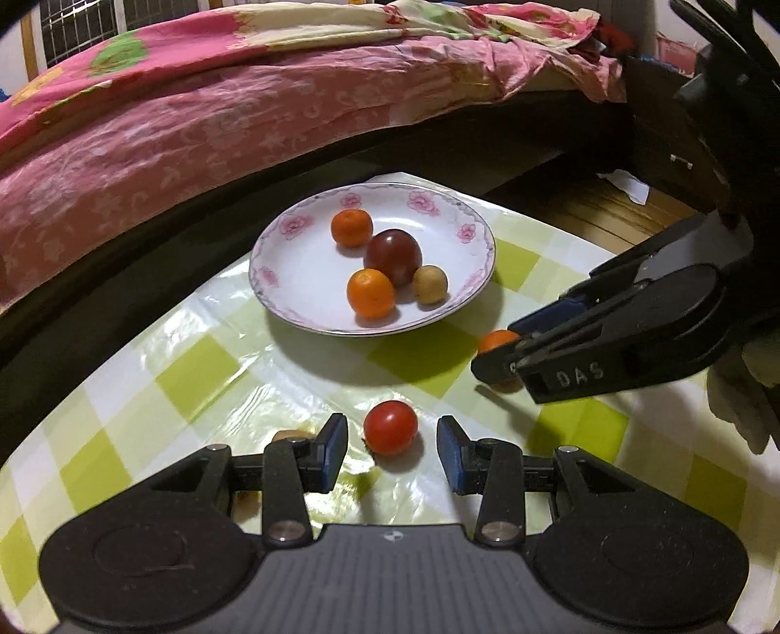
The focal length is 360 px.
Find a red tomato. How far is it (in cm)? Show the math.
Pixel: (391, 423)
Edge pixels: (390, 400), (390, 455)
Apparent size = 455 - 400 = 55 px
Actual size: about 2.4 cm
Depth = focal length * actual size / apparent size = 360 * 2.4 / 55 = 15.7 cm
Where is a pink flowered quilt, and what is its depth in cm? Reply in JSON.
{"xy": [166, 113], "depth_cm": 21.4}
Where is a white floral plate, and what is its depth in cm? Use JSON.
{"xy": [299, 271], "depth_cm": 27.6}
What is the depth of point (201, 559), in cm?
4.6
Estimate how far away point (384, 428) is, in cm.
14.7
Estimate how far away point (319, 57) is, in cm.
28.8
